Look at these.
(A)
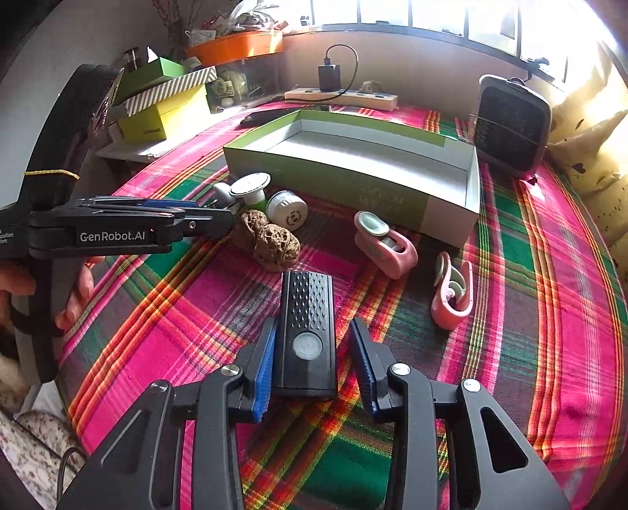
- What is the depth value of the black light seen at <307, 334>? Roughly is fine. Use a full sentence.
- The camera sees the black light seen at <307, 334> at a depth of 10 centimetres.
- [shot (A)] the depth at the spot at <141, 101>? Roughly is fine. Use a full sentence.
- The range from the camera to the spot at <141, 101> is 30 centimetres.
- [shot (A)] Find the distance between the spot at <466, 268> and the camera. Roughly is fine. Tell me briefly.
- The spot at <466, 268> sits 13 centimetres from the camera.
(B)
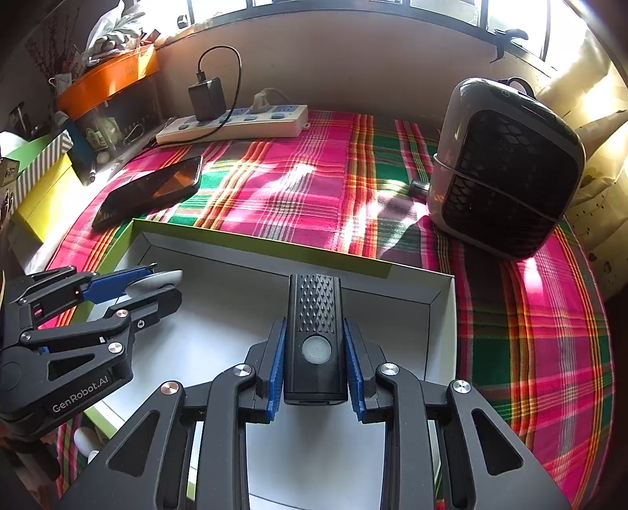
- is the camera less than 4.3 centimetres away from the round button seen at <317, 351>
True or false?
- False.
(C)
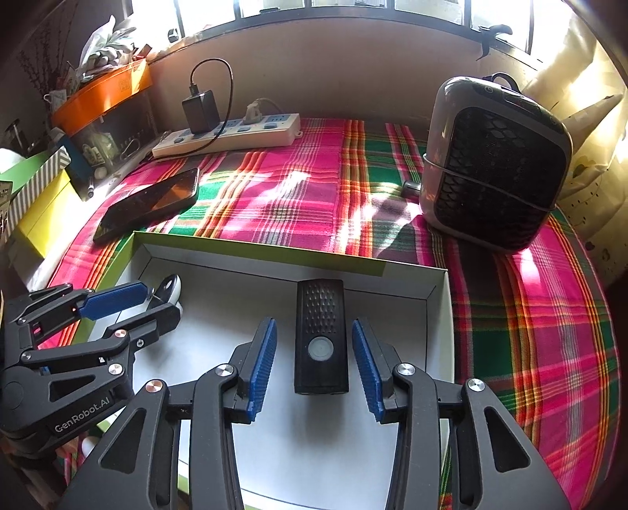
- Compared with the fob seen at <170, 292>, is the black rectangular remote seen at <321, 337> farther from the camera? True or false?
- False.
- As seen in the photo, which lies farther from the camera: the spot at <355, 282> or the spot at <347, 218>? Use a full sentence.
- Of the pair the spot at <355, 282> and the spot at <347, 218>, the one farther out is the spot at <347, 218>.
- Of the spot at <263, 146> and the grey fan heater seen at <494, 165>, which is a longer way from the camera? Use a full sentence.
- Measured from the camera, the farther of the spot at <263, 146> and the grey fan heater seen at <494, 165> is the spot at <263, 146>.
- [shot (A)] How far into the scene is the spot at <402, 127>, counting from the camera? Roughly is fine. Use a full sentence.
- Along the camera's viewing axis, the spot at <402, 127> is 24 centimetres out.
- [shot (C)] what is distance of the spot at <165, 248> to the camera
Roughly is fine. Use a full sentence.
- The image puts the spot at <165, 248> at a depth of 17 centimetres.
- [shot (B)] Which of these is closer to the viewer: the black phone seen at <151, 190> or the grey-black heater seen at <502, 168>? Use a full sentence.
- Depth-wise, of the black phone seen at <151, 190> and the grey-black heater seen at <502, 168>, the nearer is the grey-black heater.
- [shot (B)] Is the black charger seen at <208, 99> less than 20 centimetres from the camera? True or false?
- False.
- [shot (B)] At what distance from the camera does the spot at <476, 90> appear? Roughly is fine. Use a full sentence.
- In camera coordinates, the spot at <476, 90> has a depth of 9 centimetres.
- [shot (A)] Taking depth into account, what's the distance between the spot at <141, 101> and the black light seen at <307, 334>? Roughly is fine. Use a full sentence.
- Measured point to point, the spot at <141, 101> and the black light seen at <307, 334> are 52 centimetres apart.
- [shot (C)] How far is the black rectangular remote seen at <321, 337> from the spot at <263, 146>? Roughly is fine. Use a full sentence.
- Taking depth into account, the black rectangular remote seen at <321, 337> and the spot at <263, 146> are 28 centimetres apart.
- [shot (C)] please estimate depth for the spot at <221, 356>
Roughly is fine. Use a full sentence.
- The z-distance from the camera to the spot at <221, 356> is 14 centimetres.
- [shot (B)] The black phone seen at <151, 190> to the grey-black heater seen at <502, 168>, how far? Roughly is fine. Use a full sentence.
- The distance of the black phone seen at <151, 190> from the grey-black heater seen at <502, 168> is about 33 centimetres.
